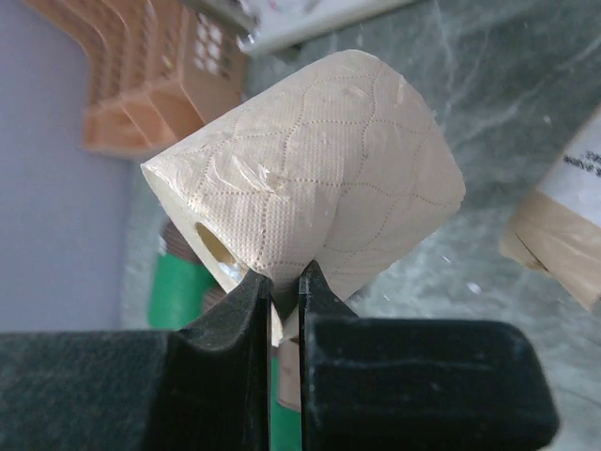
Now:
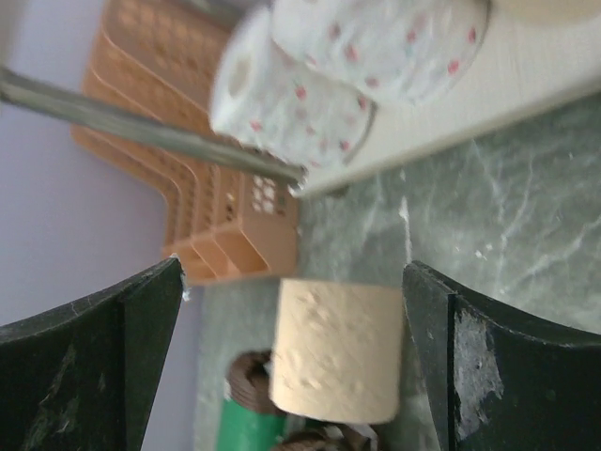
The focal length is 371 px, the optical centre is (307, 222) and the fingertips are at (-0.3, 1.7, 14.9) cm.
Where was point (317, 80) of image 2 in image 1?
out of view
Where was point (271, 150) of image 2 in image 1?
out of view
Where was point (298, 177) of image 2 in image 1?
[249, 28]
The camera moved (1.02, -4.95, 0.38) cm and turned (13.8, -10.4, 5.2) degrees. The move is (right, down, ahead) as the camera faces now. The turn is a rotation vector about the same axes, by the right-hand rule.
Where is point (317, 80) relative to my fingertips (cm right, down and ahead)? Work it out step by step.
Match in image 1: out of view, so can't triangulate
Estimated depth ≈ 29.8 cm
Right of the camera = (x − centre x) × depth ÷ focal length = (317 − 307) × 29.8 ÷ 371 = 0.8 cm
Down from the camera = (y − centre y) × depth ÷ focal length = (80 − 222) × 29.8 ÷ 371 = -11.4 cm
From the fingertips = (right, down, depth) − fingertips = (0.8, -11.4, 29.8) − (-0.3, 1.7, 14.9) = (1.1, -13.1, 14.9) cm
Would closing now pinch that exact spot? no
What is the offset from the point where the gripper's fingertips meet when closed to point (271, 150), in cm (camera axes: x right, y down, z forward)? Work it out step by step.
Match in image 1: out of view, so can't triangulate
Estimated depth ≈ 34.3 cm
Right of the camera = (x − centre x) × depth ÷ focal length = (271 − 307) × 34.3 ÷ 371 = -3.3 cm
Down from the camera = (y − centre y) × depth ÷ focal length = (150 − 222) × 34.3 ÷ 371 = -6.7 cm
From the fingertips = (right, down, depth) − fingertips = (-3.3, -6.7, 34.3) − (-0.3, 1.7, 14.9) = (-3.0, -8.4, 19.4) cm
Would closing now pinch that exact spot? no
